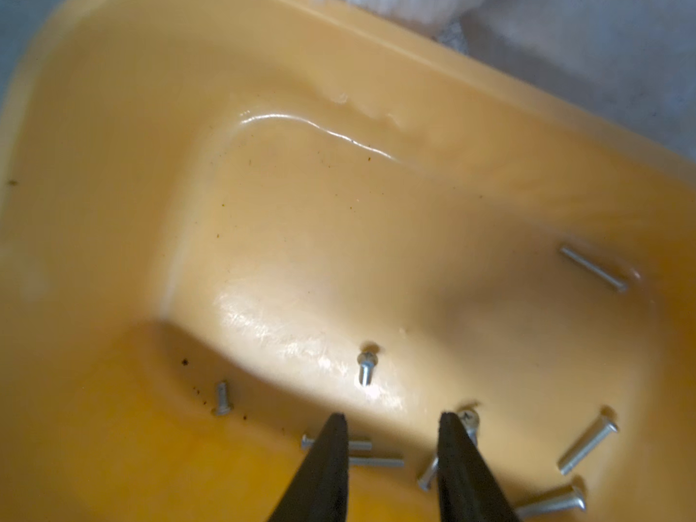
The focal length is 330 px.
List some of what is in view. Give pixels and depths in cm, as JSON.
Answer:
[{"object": "box", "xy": [115, 173], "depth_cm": 11.3}]

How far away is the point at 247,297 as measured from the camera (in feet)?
0.508

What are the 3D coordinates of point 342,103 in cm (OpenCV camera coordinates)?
(-0.1, -5.6, 12.3)

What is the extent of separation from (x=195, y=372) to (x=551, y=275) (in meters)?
0.169

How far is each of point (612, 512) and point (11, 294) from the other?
240 mm

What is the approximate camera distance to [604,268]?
0.451ft

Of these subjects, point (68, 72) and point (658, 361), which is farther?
point (658, 361)

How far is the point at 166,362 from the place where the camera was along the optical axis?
0.157m

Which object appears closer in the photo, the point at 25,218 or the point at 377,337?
the point at 25,218

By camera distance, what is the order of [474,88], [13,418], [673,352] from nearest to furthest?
[474,88]
[13,418]
[673,352]

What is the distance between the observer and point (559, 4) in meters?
0.133

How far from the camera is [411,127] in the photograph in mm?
118

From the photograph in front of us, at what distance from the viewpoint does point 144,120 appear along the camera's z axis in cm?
11.3

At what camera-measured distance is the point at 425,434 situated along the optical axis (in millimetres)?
155

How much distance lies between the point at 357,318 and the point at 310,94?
0.297 ft

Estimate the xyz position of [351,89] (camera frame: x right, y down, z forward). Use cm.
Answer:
(0.1, -5.4, 10.9)

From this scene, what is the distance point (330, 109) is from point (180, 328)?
114mm

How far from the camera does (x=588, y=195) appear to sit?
4.23 inches
